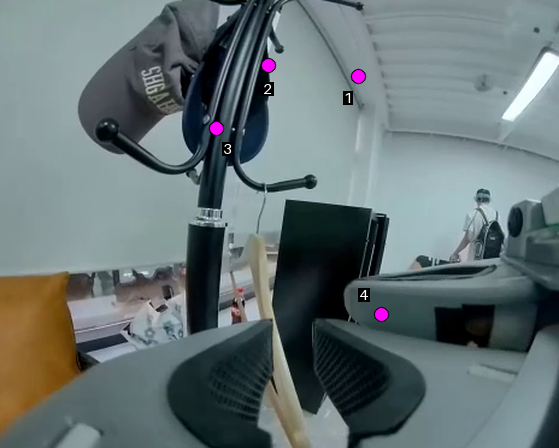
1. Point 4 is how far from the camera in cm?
Around 8.4cm
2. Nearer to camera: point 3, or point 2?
Point 3
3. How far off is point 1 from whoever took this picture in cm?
Around 165.7cm
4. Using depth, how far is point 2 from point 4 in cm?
Around 38.2cm
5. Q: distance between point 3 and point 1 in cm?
Around 234.3cm
